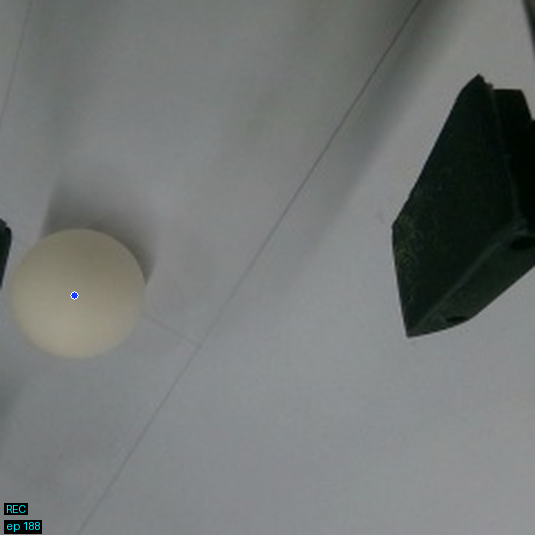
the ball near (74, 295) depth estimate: 5.3 inches.
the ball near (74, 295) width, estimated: 1.5 inches.
